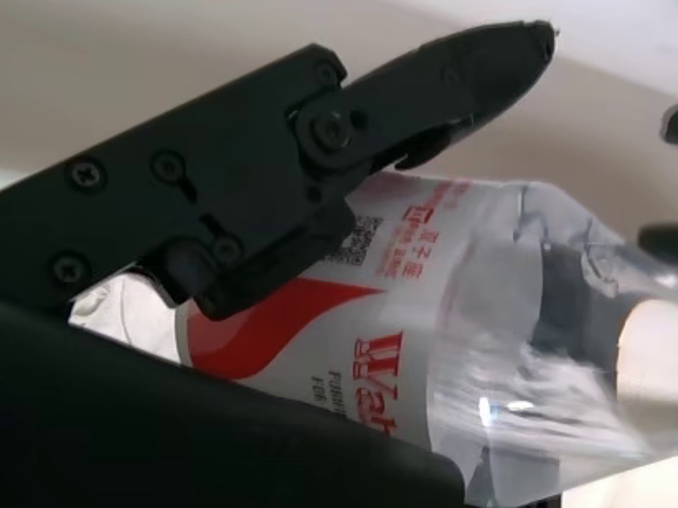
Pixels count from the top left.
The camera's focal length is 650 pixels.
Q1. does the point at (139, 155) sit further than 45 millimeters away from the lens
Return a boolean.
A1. True

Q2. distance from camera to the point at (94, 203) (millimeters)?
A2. 75 millimeters.

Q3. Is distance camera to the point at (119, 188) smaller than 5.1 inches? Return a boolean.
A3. True

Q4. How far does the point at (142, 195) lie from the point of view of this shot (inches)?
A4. 3.0 inches.

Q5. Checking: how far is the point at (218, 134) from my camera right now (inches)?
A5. 3.2 inches.

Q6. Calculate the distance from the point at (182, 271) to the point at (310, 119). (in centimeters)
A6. 2.5 centimeters.

